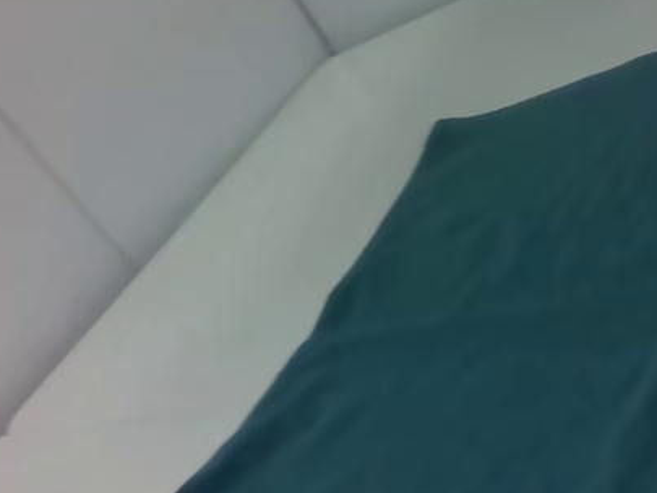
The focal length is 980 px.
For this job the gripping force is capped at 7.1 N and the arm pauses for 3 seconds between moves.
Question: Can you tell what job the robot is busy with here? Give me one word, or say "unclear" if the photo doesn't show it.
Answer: Unclear

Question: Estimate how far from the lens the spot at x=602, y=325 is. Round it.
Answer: 0.45 metres

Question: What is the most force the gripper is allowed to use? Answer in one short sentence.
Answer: The gripping force is capped at 7.1 N.

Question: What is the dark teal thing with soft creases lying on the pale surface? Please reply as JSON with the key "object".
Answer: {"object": "cloth"}

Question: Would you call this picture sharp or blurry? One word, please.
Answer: Blurry

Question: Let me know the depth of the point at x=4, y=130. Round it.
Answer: 0.91 metres

